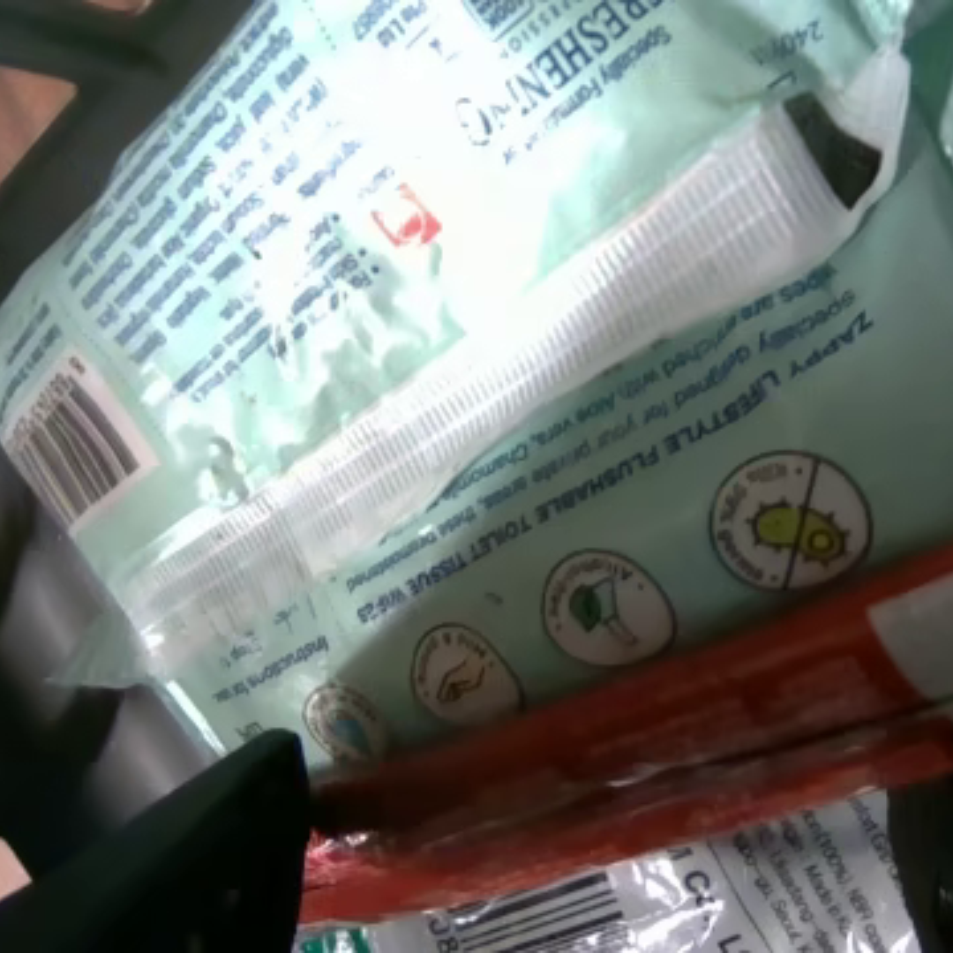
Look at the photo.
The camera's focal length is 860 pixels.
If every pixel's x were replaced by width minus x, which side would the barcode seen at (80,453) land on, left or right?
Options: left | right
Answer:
right
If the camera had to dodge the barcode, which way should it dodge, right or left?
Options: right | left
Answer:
right
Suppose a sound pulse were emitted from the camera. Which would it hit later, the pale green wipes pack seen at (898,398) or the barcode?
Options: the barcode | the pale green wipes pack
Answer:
the barcode
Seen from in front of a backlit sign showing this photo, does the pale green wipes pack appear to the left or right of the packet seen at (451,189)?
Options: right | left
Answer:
right
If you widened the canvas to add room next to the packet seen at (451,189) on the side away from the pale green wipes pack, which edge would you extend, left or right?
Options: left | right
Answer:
left
